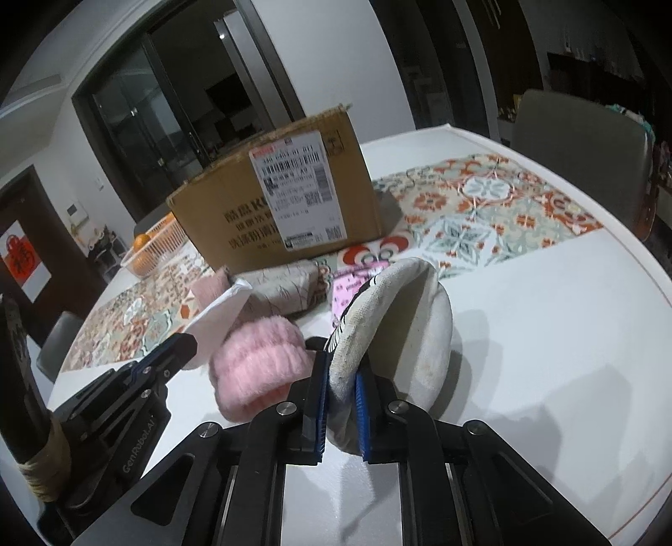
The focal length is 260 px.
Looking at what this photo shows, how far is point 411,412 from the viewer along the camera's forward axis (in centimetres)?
7.4

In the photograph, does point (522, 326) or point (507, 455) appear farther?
point (522, 326)

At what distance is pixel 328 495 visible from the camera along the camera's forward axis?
127 millimetres

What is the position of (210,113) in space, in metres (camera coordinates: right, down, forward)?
(-1.849, -2.512, 2.716)

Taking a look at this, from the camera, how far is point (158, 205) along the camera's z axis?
5.372 feet

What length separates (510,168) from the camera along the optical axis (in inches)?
12.77

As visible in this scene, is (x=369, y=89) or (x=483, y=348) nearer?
(x=483, y=348)

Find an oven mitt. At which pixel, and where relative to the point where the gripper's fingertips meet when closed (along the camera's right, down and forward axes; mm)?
[403,328], offset (32, -17, 0)

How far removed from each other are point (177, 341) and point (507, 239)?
1.008ft

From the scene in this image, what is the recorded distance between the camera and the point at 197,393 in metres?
0.22

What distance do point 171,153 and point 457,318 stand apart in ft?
12.29

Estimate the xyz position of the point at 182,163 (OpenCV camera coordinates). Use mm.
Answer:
(-2108, -1686, 2689)

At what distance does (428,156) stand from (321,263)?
0.34 meters

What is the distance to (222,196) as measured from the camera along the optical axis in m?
0.25

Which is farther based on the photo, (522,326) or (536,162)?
(536,162)

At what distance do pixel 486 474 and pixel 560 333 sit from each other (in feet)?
0.53

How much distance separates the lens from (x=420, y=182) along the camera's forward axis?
374 mm

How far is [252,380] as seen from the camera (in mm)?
154
